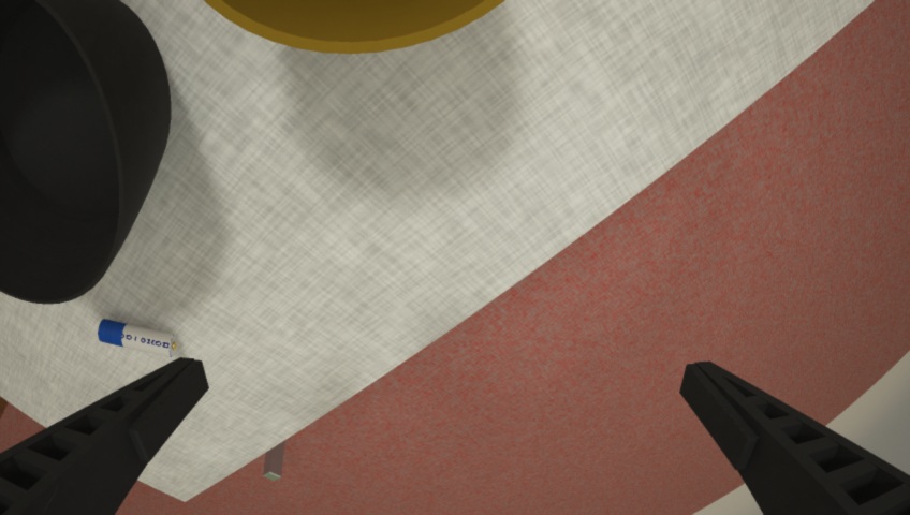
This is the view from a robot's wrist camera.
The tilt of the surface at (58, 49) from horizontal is 0°.
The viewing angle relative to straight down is 36°.
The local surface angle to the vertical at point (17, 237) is 9°.
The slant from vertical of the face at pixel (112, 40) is 7°.
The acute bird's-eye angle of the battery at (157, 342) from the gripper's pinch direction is 17°.
